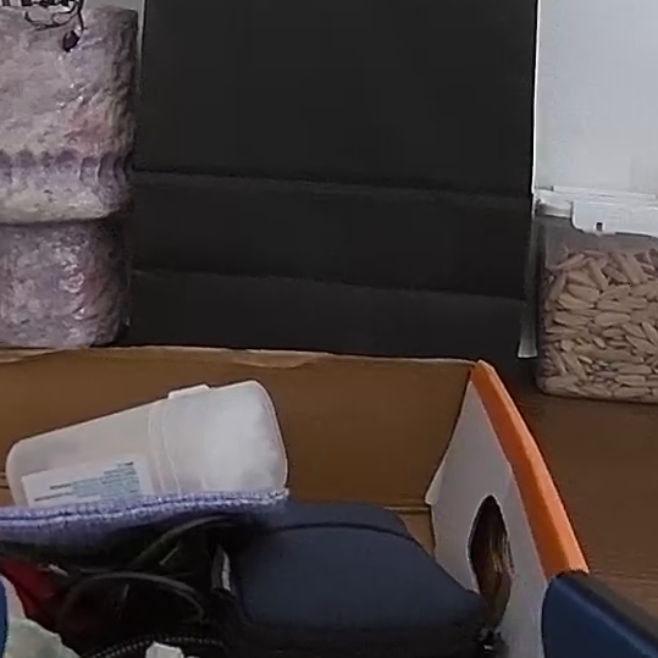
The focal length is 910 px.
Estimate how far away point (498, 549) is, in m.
0.27
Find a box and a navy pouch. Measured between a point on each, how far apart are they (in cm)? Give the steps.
Box: pixel (421, 438), depth ≈ 37.7 cm
Navy pouch: pixel (333, 598), depth ≈ 23.1 cm
Gap in the image plane ≈ 5.4 cm
Depth gap = 37.7 - 23.1 = 14.6 cm
Distance = √(gap in the image plane² + depth gap²) = √(5.4² + 14.6²) = 15.6 cm
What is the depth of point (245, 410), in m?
0.31
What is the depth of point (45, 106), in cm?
56.8
